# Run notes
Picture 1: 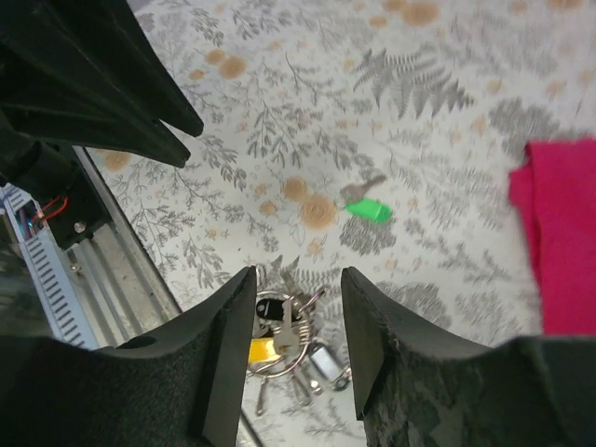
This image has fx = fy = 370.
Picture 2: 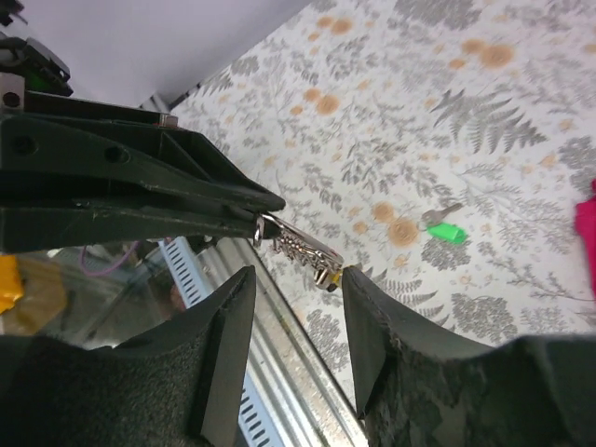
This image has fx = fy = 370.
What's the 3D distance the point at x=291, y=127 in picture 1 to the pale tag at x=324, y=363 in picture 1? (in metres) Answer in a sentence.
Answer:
I get 0.278 m.
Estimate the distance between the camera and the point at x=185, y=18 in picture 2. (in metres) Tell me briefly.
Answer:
Looks like 0.694 m.
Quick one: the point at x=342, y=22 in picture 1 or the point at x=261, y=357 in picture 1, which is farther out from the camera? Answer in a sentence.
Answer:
The point at x=342, y=22 in picture 1, it's more distant.
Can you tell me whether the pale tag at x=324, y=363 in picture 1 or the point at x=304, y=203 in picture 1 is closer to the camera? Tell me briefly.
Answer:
The pale tag at x=324, y=363 in picture 1.
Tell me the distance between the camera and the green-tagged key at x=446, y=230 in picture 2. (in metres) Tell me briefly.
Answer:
0.464 m.
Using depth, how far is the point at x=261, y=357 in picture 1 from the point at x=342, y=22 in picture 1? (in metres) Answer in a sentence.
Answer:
It comes to 0.449 m.
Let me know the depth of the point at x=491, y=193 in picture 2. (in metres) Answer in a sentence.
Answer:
That's 0.466 m.
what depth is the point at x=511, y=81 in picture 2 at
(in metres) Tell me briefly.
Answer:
Roughly 0.518 m.
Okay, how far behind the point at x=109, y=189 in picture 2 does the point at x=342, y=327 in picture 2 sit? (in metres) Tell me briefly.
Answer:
0.279 m farther.
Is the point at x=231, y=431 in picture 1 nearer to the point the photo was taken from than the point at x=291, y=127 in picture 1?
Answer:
Yep
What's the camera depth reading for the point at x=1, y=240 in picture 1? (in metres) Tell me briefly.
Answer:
Approximately 0.475 m.
